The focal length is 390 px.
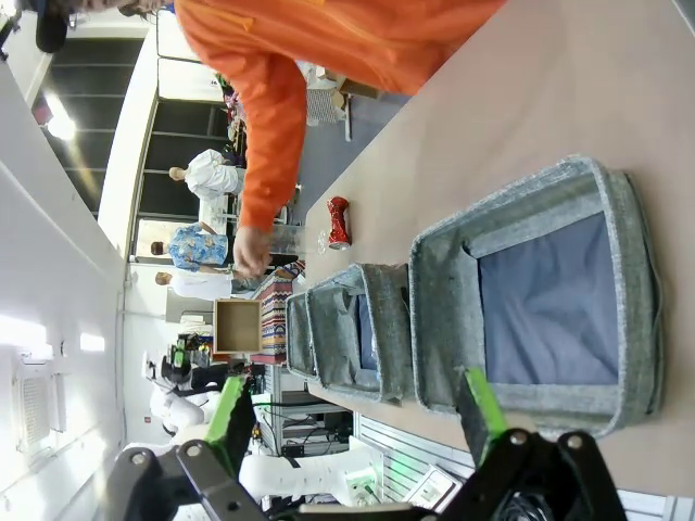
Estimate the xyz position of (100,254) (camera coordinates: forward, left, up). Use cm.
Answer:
(433.6, 319.5, 17.8)

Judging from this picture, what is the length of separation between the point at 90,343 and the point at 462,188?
4.83m

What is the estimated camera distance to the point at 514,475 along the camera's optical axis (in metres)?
0.09

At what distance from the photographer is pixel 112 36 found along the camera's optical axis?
5.06m

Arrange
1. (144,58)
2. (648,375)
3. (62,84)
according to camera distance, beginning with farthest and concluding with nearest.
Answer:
(144,58)
(62,84)
(648,375)

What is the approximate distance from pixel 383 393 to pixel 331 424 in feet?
7.21

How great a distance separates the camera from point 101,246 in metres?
4.37

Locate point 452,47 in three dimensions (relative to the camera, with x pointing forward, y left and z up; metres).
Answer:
(0.560, -0.174, 0.368)

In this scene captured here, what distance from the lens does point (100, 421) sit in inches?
157.47

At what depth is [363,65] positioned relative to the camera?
2.095 ft

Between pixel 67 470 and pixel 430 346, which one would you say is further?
pixel 67 470

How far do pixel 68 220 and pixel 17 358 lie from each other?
1.64m

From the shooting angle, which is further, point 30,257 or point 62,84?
point 62,84

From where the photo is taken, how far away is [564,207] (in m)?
0.35

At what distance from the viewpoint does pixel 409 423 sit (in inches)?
24.52

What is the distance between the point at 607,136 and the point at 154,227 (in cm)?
661.7

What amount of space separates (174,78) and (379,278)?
6380 mm

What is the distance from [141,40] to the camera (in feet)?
17.54

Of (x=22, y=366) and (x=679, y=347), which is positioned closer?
(x=679, y=347)

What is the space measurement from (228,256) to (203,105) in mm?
3388

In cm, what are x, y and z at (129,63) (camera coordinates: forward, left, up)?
(529.3, 373.8, 351.6)

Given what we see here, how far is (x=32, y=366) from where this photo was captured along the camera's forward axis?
228.7 centimetres

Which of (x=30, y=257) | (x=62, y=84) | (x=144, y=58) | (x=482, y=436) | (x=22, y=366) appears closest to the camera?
(x=482, y=436)
